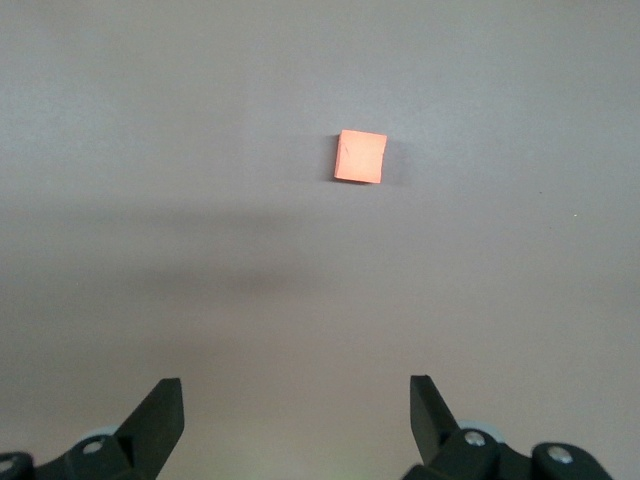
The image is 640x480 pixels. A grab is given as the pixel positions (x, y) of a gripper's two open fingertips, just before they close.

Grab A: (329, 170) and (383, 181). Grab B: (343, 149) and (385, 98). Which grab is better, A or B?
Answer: A

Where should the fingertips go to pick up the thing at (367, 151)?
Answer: [[330, 153], [386, 160]]

